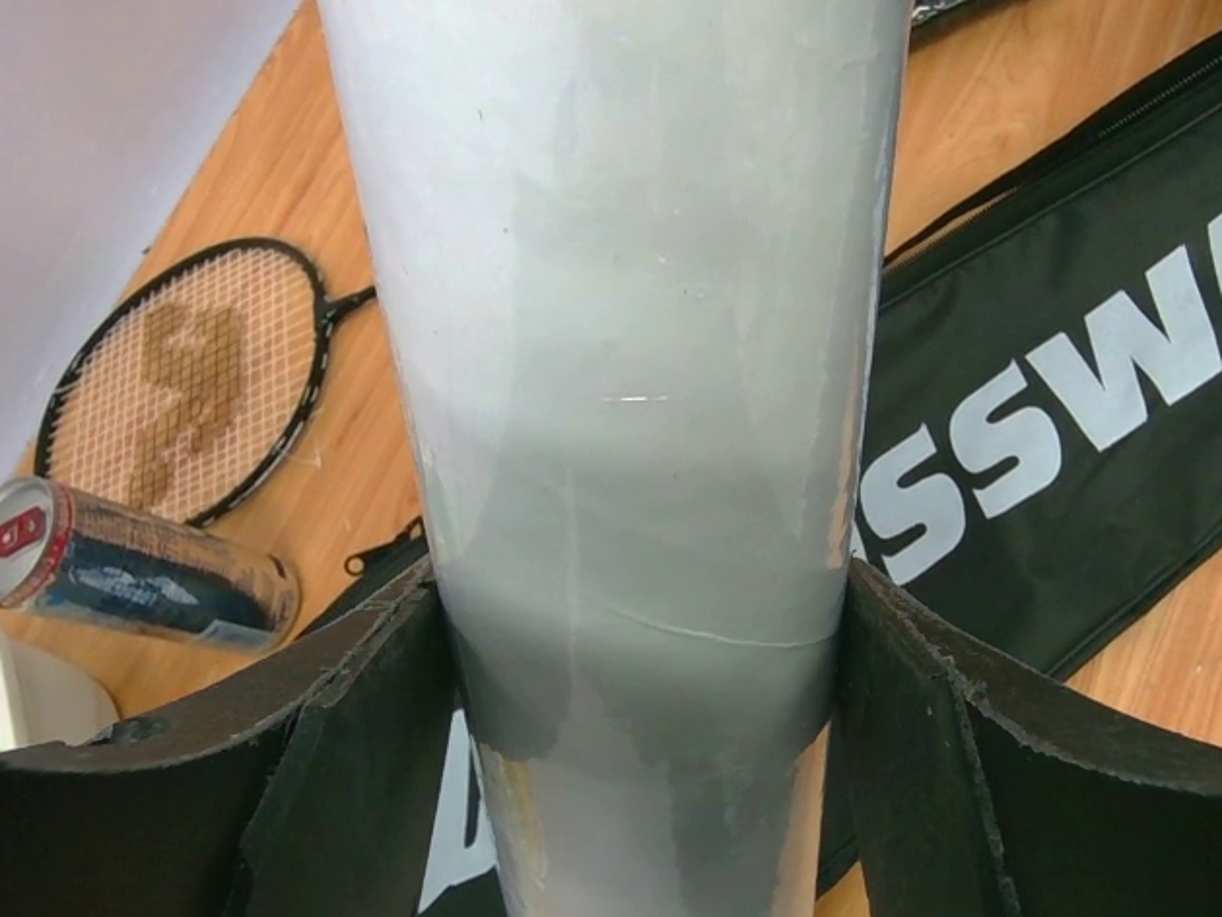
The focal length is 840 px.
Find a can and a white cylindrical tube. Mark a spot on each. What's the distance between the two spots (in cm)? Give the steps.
Can: at (76, 558), depth ≈ 32.7 cm
White cylindrical tube: at (620, 154), depth ≈ 7.4 cm
Offset in the image plane ≈ 23.3 cm
Depth offset = 32.7 − 7.4 = 25.3 cm
Total distance = √(offset in the image plane² + depth offset²) = √(23.3² + 25.3²) = 34.4 cm
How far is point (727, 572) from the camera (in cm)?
9.8
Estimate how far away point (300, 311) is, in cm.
49.9
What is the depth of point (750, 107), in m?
0.073
